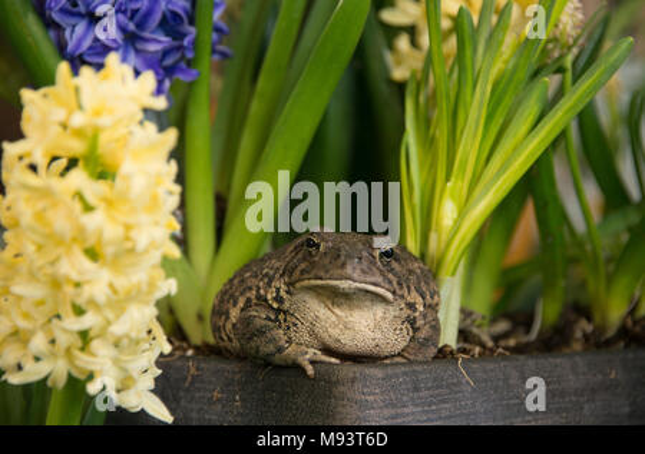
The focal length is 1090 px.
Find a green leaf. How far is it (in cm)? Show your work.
Location: (531, 152)
Edge pixels: (439, 272), (628, 37)
Apparent size = sqrt((628 - 439)^2 + (272 - 37)^2) = 302 px
True size ≈ 10.4 cm
Distance from the camera = focal length * true size / apparent size = 1090 * 10.4 / 302 = 37.5 cm
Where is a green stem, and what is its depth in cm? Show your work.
Location: (584, 206)
Edge pixels: (566, 60), (601, 304)
Apparent size = sqrt((601 - 566)^2 + (304 - 60)^2) = 246 px
True size ≈ 9.8 cm
Distance from the camera = focal length * true size / apparent size = 1090 * 9.8 / 246 = 43.4 cm
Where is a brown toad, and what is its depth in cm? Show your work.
Location: (330, 304)
Edge pixels: (215, 310), (436, 298)
Apparent size = sqrt((436 - 215)^2 + (310 - 298)^2) = 221 px
True size ≈ 7.1 cm
Distance from the camera = focal length * true size / apparent size = 1090 * 7.1 / 221 = 35.0 cm
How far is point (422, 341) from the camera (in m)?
0.361
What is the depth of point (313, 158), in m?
0.455
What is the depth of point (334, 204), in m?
0.442
